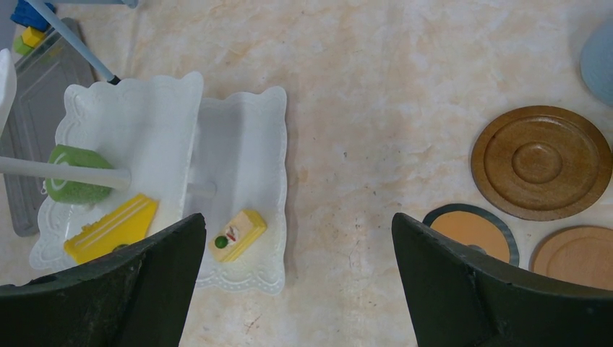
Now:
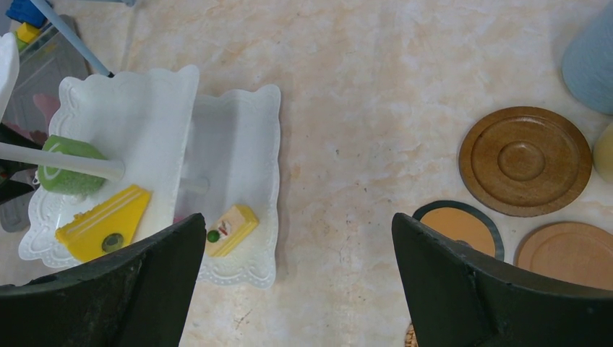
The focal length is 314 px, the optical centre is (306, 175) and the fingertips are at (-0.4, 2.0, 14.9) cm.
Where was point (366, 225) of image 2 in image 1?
[376, 230]
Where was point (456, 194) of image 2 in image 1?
[468, 197]
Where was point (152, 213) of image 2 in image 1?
[159, 223]
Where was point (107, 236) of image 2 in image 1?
[115, 247]
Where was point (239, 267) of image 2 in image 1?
[248, 272]
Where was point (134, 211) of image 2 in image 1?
[141, 221]
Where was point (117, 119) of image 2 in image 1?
[122, 127]
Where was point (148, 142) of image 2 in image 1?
[154, 150]
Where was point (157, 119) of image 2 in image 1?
[162, 127]
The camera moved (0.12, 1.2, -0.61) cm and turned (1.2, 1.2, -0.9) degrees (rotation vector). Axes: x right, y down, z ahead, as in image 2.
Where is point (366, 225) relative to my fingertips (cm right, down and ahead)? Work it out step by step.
Match in image 1: (376, 230)
Lens distortion: small, but the point shifts too little to triangulate reliably
Depth by eye ~ 34.8 cm
Right of the camera = (x - centre x) * depth / focal length = (366 - 306) * 34.8 / 314 = 6.6 cm
Down from the camera = (y - centre y) * depth / focal length = (225 - 175) * 34.8 / 314 = 5.5 cm
From the fingertips = (right, down, depth) - fingertips = (6.6, 5.5, 34.8) - (-0.4, 2.0, 14.9) = (7.0, 3.5, 19.9) cm
If I closed now, would that point be between the fingertips? no
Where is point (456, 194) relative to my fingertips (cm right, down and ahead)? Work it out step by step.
Match in image 1: (468, 197)
Lens distortion: small
With the camera's turn undone = (468, 197) rotated by (-1.2, -1.2, 0.9) degrees = (460, 206)
Parallax in y = 206 - 194 = 12 px
Pixels from centre = 206 - 175 = 31 px
Depth = (focal length * move down - pixels from centre * move ahead) / parallax = (314 * 1.2 - 31 * (-0.61)) / 12 = (376.8 - (-18.91)) / 12 = 395.71 / 12 = 33.0 cm
Right of the camera = (x - centre x) * depth / focal length = (456 - 306) * 33.0 / 314 = 15.8 cm
Down from the camera = (y - centre y) * depth / focal length = (194 - 175) * 33.0 / 314 = 2.0 cm
From the fingertips = (right, down, depth) - fingertips = (15.8, 2.0, 33.0) - (-0.4, 2.0, 14.9) = (16.2, 0.0, 18.1) cm
If I closed now, would that point be between the fingertips? no
